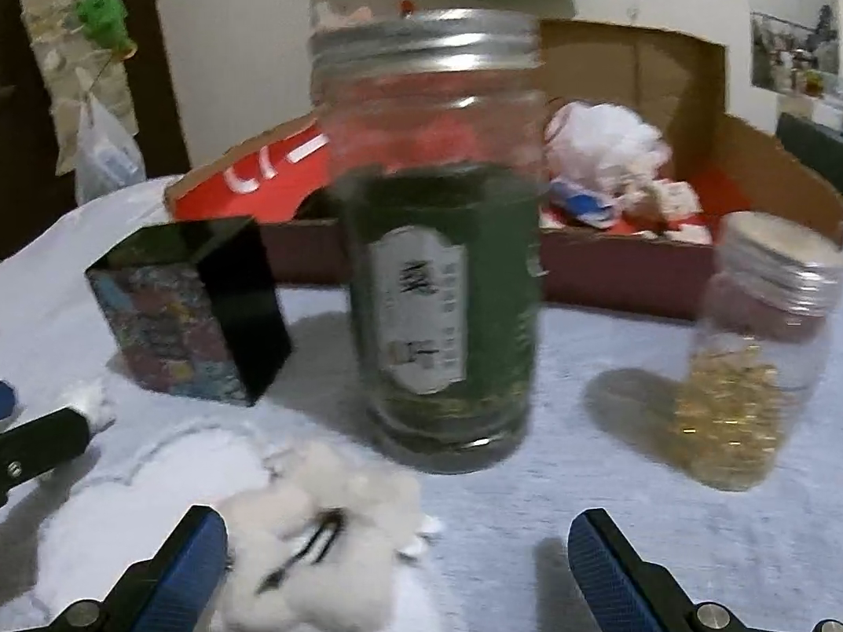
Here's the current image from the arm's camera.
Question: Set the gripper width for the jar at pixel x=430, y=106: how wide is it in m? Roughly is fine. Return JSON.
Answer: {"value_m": 0.05}

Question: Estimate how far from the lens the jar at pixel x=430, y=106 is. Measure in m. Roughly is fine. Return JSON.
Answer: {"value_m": 0.09}

